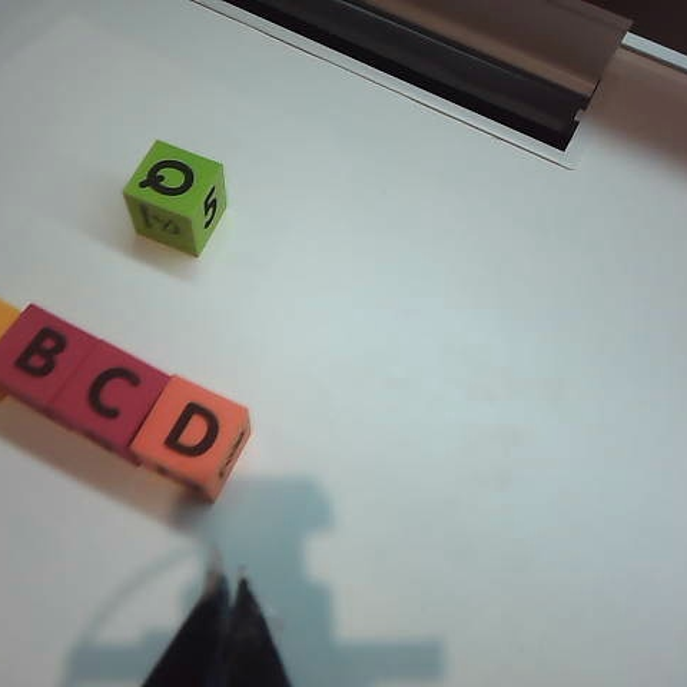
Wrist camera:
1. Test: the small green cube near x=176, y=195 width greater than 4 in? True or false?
False
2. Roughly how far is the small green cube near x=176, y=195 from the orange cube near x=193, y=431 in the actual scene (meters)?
0.17 m
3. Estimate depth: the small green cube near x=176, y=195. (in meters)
0.44 m
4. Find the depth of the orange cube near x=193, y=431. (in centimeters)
37 cm
